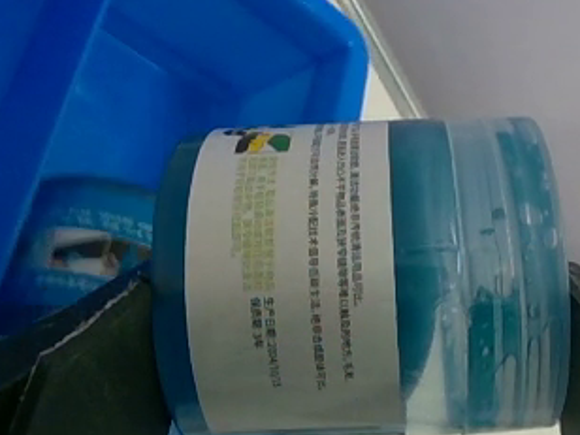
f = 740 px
To move the translucent teal jar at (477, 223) away from the middle of the image, do I slide it right or left?
Answer:
Right
For someone being photographed and looking back at this camera, is the blue tray at (34, 10) on their left or right?
Answer:
Right
